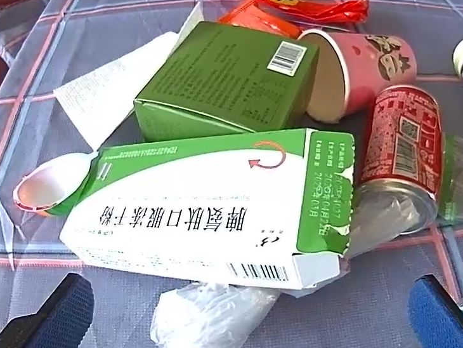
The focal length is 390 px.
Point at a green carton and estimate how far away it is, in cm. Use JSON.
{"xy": [229, 79], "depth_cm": 24.2}
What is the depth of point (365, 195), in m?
0.215
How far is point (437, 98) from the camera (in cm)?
32.8
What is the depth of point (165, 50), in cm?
36.0
